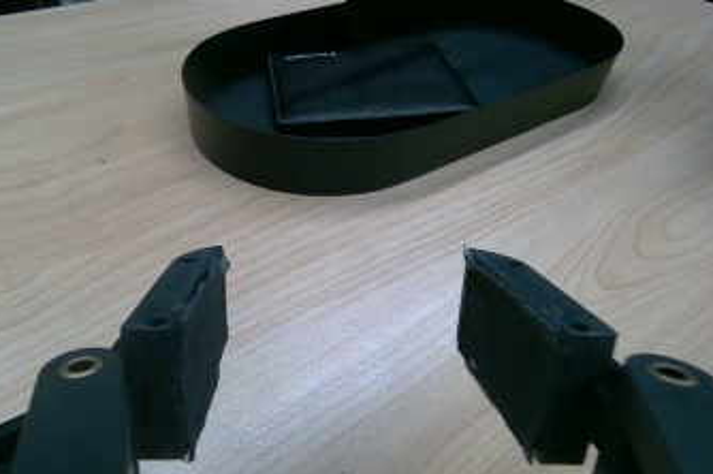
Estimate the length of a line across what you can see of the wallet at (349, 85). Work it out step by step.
Real size ~ 10.7 cm
Opposite edges: (274, 93), (457, 74)
Size in the image = sqrt((457 - 274)**2 + (93 - 74)**2) = 184 px
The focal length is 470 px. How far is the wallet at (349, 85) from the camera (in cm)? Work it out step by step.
Distance = focal length * real size / size in the image = 470 * 10.7 / 184 = 27.3 cm
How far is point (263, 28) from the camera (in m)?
0.301
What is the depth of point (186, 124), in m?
0.270
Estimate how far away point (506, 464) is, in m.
0.136
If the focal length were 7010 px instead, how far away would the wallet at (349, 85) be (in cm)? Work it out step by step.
Distance = focal length * real size / size in the image = 7010 * 10.7 / 184 = 407.6 cm
